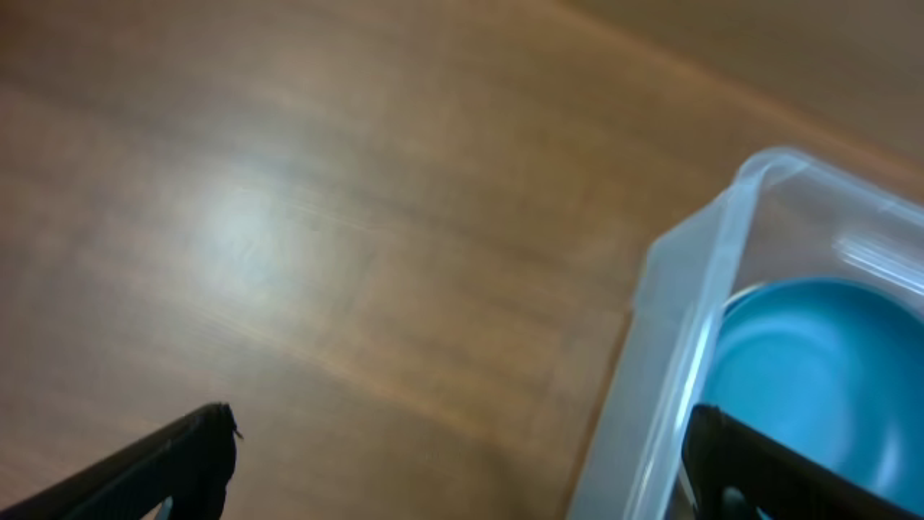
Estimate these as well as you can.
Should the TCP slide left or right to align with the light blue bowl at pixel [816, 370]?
Right.

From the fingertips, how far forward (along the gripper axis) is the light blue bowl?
216 mm.

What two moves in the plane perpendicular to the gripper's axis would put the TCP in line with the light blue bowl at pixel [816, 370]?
Right 274 mm; down 162 mm.

